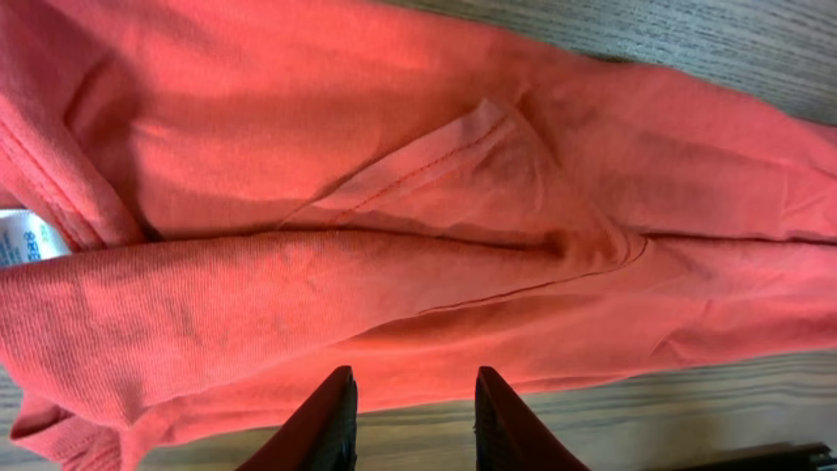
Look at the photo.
Prompt: would 3 centimetres of forward travel leave the gripper short of the white tag
Return a boolean.
Response: True

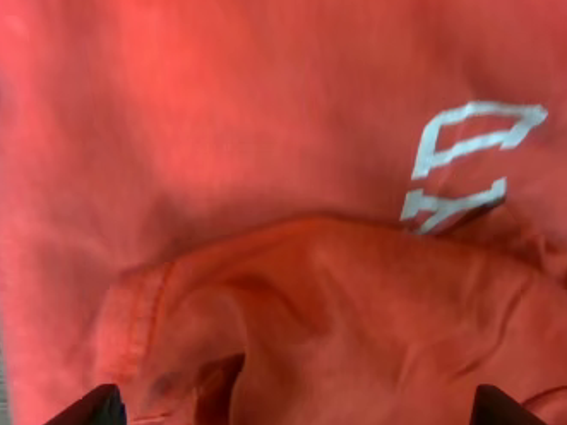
Prompt: would 3 centimetres of forward travel leave the gripper short of the red cloth near (314, 336)
Return a boolean.
Response: True

